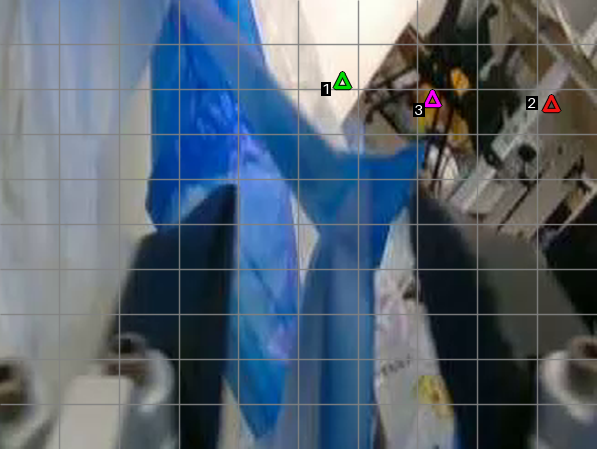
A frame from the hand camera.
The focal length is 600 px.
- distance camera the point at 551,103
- 1804 millimeters.
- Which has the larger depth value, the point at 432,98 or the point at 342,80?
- The point at 432,98.
